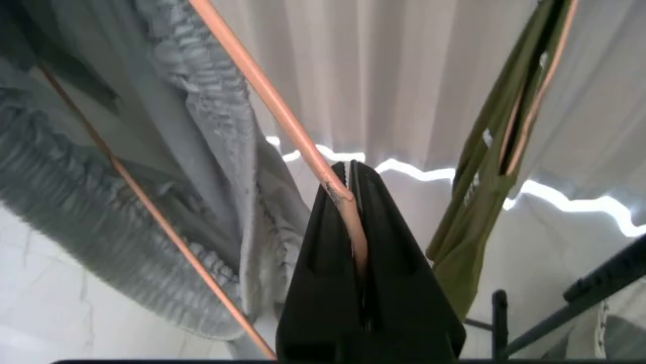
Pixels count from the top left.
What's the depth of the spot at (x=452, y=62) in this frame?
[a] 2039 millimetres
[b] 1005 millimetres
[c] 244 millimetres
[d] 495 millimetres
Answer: [b] 1005 millimetres
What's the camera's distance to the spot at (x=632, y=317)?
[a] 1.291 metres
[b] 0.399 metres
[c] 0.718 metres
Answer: [c] 0.718 metres
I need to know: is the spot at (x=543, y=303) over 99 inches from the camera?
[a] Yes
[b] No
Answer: [b] No
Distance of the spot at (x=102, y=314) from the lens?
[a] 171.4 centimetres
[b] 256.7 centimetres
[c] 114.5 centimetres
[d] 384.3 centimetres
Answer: [c] 114.5 centimetres
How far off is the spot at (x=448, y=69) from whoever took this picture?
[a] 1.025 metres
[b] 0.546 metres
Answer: [a] 1.025 metres
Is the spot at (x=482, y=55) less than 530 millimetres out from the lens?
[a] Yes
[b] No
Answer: [b] No
